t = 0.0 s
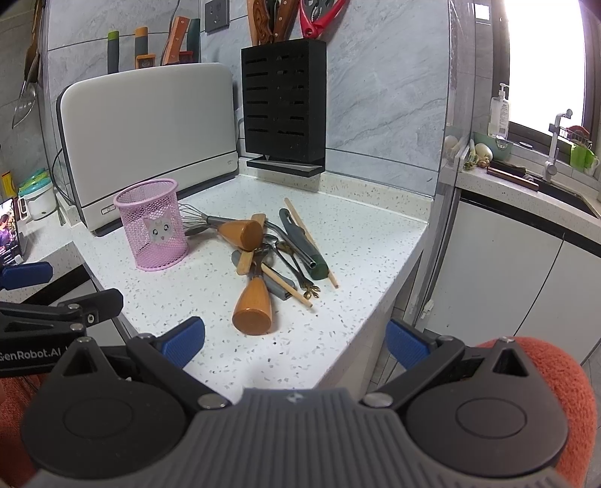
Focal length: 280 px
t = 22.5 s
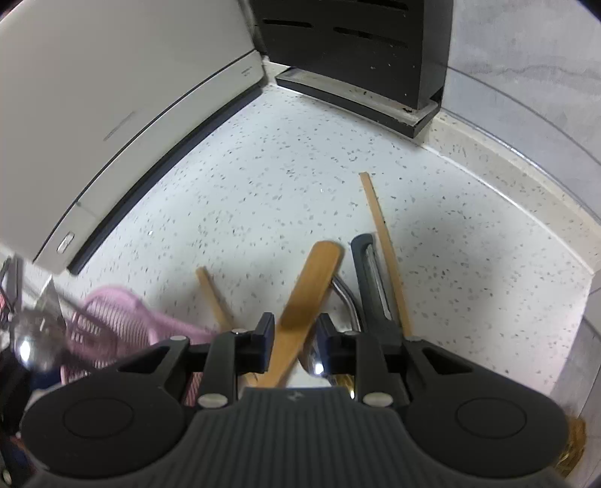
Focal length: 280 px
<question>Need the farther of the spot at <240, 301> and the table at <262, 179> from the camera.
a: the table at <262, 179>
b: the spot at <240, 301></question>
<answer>a</answer>
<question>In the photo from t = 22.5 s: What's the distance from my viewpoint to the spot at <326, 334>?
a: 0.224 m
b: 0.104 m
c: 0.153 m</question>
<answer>b</answer>
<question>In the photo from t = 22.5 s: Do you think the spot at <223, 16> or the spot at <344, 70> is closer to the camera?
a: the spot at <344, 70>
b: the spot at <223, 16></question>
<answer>a</answer>
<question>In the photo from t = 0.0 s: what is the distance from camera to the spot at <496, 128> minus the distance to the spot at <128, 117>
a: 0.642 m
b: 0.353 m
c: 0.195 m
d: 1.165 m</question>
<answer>a</answer>
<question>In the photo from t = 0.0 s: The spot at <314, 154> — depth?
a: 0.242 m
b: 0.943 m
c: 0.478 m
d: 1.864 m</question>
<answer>c</answer>
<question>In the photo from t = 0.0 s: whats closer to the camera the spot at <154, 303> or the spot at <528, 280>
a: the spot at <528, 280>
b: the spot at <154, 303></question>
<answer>b</answer>
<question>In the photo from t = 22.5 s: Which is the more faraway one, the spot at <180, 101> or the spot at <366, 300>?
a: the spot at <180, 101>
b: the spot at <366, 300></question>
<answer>a</answer>
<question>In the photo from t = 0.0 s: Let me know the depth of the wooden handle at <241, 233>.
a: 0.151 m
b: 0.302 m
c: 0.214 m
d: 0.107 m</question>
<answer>b</answer>
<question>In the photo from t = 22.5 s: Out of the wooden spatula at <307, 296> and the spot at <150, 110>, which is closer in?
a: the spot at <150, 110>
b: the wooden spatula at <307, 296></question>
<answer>b</answer>
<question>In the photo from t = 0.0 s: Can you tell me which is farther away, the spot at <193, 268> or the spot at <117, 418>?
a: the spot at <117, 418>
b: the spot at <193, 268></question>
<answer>b</answer>
